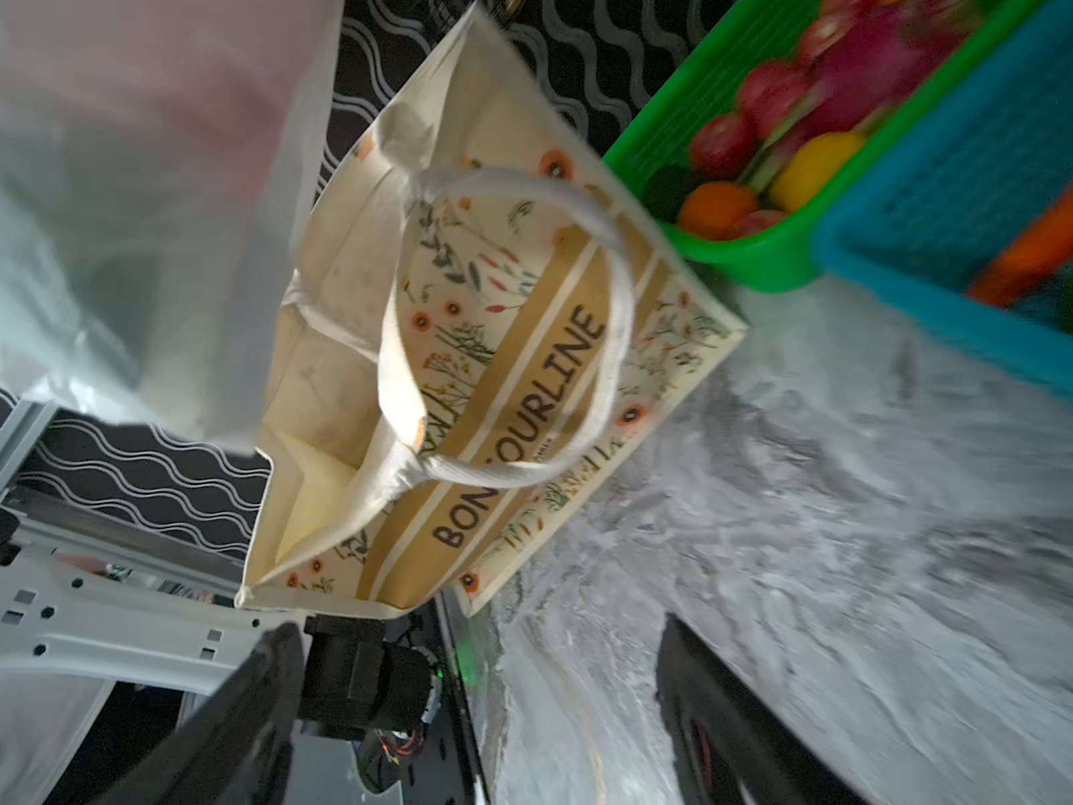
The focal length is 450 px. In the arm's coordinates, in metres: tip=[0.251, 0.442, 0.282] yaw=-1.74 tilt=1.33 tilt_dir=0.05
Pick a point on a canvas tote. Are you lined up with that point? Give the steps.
Canvas tote: at (487, 390)
Spot straight below the gripper: (800, 776)
Gap right in the image ≈ -0.081 m
Gap up in the image ≈ 0.204 m
Image right, in the arm's axes = (cos(yaw), sin(yaw)) = (cos(-1.74), sin(-1.74)) = (-0.168, -0.986)
Image up, in the arm's axes = (-sin(yaw), cos(yaw)) = (0.986, -0.168)
Move = gap right * image right + gap up * image up = -0.081 * (-0.168, -0.986) + 0.204 * (0.986, -0.168) = (0.215, 0.046) m
New position = tip + move = (0.251, 0.442) + (0.215, 0.046) = (0.466, 0.488) m
Distance to move = sqrt(0.215^2 + 0.046^2) = 0.220 m
Lined up (within 0.02 m)? 0.220 >= 0.02, so no
